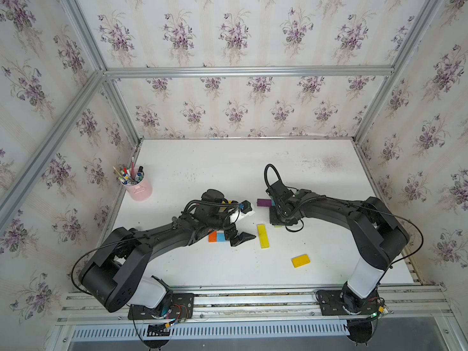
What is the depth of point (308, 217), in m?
0.656
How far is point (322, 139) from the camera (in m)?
1.268
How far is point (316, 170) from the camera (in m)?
1.110
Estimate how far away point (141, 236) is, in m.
0.491
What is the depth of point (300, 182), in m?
1.095
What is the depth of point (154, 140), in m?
1.255
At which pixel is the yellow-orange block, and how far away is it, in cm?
(300, 260), 83.9 cm
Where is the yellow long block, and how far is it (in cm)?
(264, 240), 88.4 cm
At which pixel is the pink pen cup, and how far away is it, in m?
(141, 191), 0.948 m
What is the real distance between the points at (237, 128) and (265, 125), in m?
0.150
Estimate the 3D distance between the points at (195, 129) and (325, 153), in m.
0.685
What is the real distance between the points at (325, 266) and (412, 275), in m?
0.298
